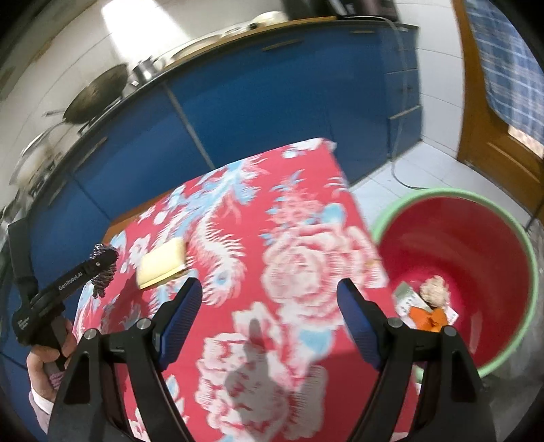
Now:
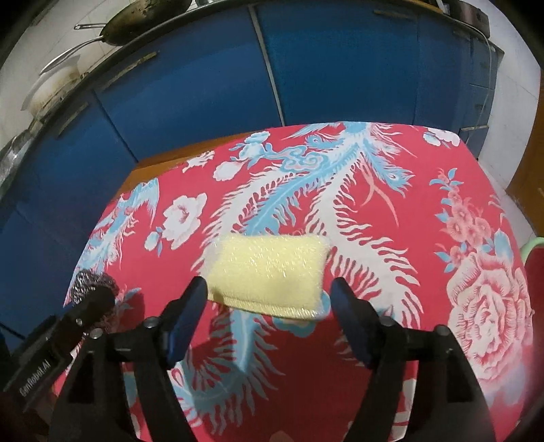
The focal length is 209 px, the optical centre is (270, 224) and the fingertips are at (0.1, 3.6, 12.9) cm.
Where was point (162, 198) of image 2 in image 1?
[127, 242]
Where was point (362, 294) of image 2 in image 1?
[212, 267]
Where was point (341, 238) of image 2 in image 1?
[206, 241]
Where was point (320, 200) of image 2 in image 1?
[200, 223]
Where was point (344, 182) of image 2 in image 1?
[215, 208]
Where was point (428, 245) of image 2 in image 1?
[256, 231]
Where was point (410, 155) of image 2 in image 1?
[265, 174]
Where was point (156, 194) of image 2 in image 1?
[125, 240]
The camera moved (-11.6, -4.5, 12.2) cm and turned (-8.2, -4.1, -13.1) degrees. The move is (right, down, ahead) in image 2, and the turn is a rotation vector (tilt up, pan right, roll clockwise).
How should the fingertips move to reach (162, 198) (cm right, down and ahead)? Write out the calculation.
In image 1: (127, 242)
Lens distortion: too large to triangulate
Depth ≈ 24.6 cm
Right of the camera ≈ -14.2 cm
Down from the camera ≈ -3.5 cm
Offset = (right, down, depth) − fingertips = (-14.2, -3.5, 24.6) − (0.1, 3.6, 12.9) = (-14.3, -7.1, 11.7) cm
Between the fingers? no
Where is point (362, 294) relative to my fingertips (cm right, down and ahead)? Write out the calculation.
In image 1: (212, 267)
Lens distortion: too large to triangulate
Depth ≈ 12.2 cm
Right of the camera ≈ 6.0 cm
Down from the camera ≈ 4.5 cm
Offset = (right, down, depth) − fingertips = (6.0, 4.5, 12.2) − (0.1, 3.6, 12.9) = (5.9, 0.9, -0.7) cm
Between the fingers? no
